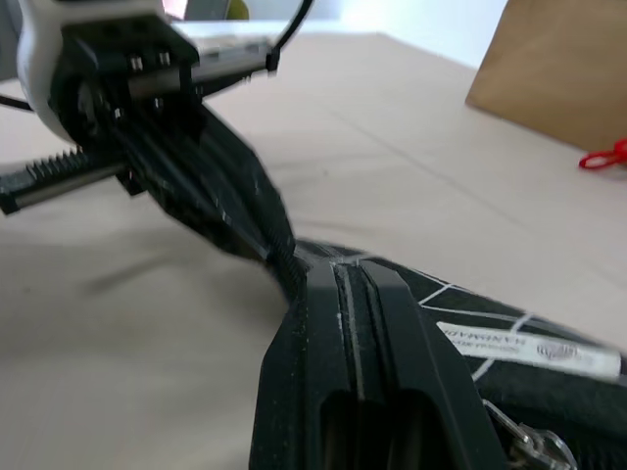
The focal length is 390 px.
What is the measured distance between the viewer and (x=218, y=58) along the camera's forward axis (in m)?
0.156

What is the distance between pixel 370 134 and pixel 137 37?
289 millimetres

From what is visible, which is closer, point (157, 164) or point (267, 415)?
point (267, 415)

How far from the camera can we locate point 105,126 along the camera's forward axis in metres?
0.141

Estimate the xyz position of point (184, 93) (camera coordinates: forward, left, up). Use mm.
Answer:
(148, 47, 54)

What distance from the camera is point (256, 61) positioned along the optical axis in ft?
0.553

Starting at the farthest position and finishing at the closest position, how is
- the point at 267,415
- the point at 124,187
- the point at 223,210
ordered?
the point at 124,187 → the point at 223,210 → the point at 267,415

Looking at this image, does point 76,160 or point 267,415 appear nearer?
point 267,415

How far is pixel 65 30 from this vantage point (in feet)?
0.432

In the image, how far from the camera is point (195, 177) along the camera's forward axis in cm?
12.5

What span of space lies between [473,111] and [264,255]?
47.7cm

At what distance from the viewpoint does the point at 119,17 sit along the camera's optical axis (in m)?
0.140

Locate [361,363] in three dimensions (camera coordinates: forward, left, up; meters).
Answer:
(0.061, -0.008, -0.021)

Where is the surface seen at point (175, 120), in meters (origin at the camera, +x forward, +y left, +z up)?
(0.148, 0.051, 0.043)

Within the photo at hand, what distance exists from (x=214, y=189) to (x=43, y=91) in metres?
0.083

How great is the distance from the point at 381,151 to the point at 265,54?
0.706ft

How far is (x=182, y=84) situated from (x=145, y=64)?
16 mm

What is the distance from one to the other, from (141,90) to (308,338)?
0.376ft

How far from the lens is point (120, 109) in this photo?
134 mm

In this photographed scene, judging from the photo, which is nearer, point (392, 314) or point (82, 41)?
point (392, 314)

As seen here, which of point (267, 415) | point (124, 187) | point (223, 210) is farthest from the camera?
point (124, 187)

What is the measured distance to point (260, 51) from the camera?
170 millimetres

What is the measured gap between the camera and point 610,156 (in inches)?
15.69
